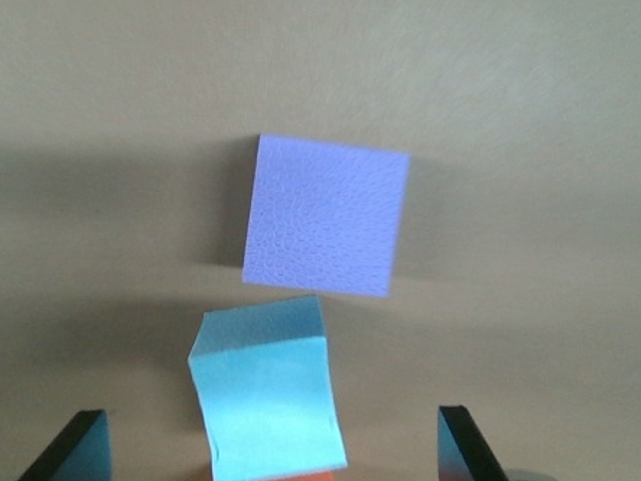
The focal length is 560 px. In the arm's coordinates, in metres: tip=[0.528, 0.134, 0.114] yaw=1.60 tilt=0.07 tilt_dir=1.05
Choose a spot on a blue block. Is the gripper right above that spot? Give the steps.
Blue block: pixel (257, 358)
Where the gripper would land: (273, 348)
Offset right in the picture ≈ -0.006 m
Offset up in the picture ≈ -0.004 m
Picture right, in the arm's axes = (cos(yaw), sin(yaw)) = (cos(1.60), sin(1.60)) = (-0.029, 1.000)
Picture up, in the arm's axes = (-sin(yaw), cos(yaw)) = (-1.000, -0.029)
Move = offset right × picture right + offset up × picture up = -0.006 × (-0.029, 1.000) + (-0.004) × (-1.000, -0.029) = (0.004, -0.006) m
New position = tip + move = (0.528, 0.134) + (0.004, -0.006) = (0.532, 0.128) m
Length of the move = √(0.004² + (-0.006)²) = 0.007 m
Lined up (within 0.02 m)? 0.007 < 0.02, so yes
